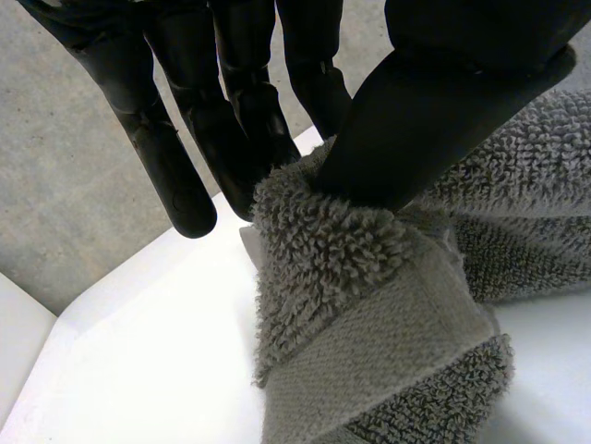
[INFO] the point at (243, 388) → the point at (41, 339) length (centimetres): 41.6
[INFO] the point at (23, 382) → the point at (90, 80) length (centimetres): 38.4
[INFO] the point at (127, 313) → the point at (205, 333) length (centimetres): 16.7
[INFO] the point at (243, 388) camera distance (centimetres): 21.7
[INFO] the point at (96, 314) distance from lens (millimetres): 458
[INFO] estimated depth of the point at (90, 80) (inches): 19.1
